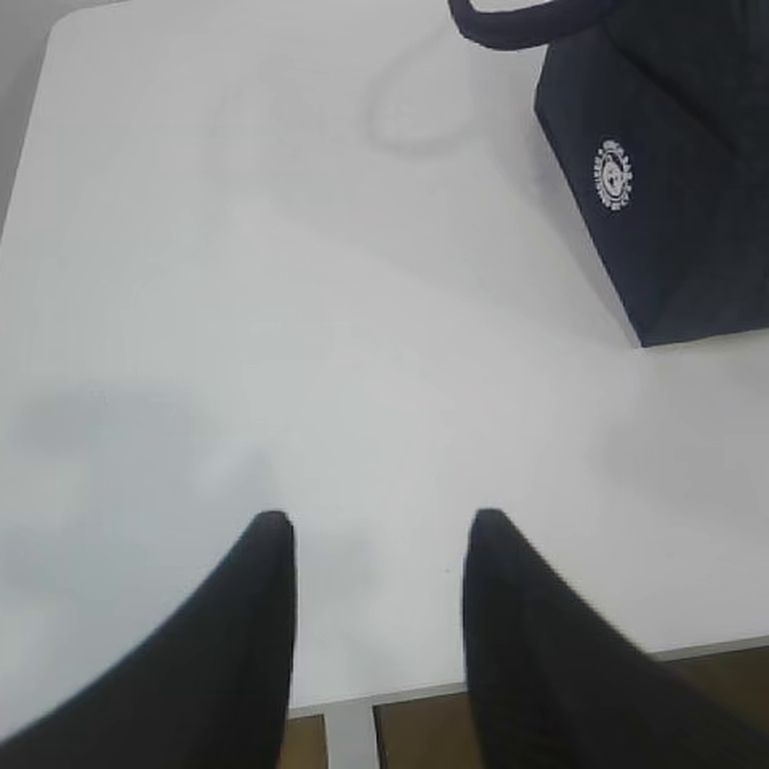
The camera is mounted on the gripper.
How far and in which direction is the small white round logo from the gripper's fingertips? Give it as x, y, z in cm using camera axes x right, y up, z forward.
(11.4, 12.1, 24.9)
